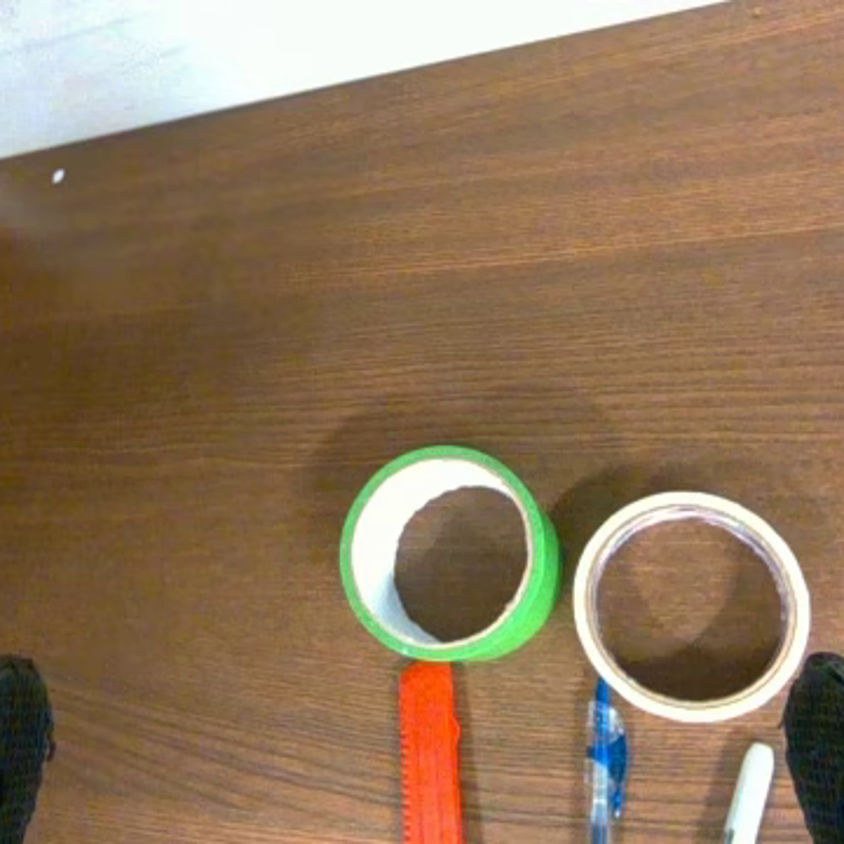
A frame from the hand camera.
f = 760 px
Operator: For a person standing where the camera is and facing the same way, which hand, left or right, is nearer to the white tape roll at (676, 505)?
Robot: right
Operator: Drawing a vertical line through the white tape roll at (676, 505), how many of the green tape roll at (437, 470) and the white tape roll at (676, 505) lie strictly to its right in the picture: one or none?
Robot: none
